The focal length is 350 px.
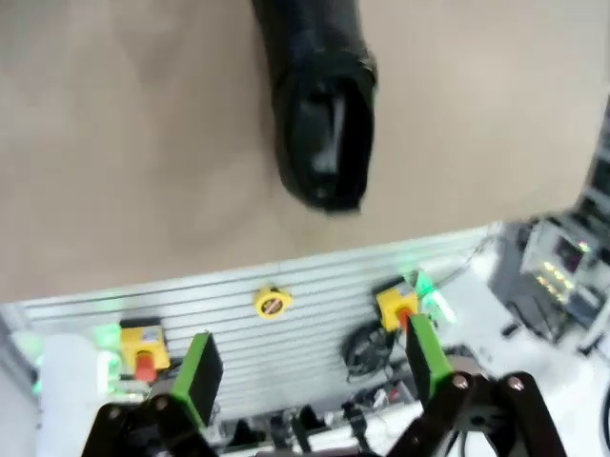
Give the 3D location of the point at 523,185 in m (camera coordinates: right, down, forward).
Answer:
(0.346, -0.077, 0.473)

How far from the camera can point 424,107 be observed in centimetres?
34.8

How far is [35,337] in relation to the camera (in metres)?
0.47

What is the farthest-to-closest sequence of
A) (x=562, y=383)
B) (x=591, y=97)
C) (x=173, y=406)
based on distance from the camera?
(x=562, y=383) → (x=591, y=97) → (x=173, y=406)

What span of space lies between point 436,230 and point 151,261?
36.0cm

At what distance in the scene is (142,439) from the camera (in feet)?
0.31

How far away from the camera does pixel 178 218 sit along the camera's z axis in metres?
0.33

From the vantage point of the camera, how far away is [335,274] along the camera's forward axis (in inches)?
24.85

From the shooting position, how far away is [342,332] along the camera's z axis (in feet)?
2.42

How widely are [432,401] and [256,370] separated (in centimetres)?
70.1

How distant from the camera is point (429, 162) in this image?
388 millimetres

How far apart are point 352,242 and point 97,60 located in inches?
13.10

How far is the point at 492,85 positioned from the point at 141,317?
0.64m

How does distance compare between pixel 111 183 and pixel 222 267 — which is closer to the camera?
pixel 111 183

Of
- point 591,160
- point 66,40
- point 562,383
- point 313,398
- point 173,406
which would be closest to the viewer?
point 173,406

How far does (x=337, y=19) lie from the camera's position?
0.686ft

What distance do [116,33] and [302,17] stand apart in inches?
5.96

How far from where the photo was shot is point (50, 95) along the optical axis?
22.0 cm

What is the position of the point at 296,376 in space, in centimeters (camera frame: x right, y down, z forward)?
(-2.1, 34.1, 78.3)

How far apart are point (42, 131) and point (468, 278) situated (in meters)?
0.78

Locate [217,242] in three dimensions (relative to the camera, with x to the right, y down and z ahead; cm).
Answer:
(-9.2, 0.9, 35.4)

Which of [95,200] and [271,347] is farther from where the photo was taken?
[271,347]

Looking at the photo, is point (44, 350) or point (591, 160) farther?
point (591, 160)
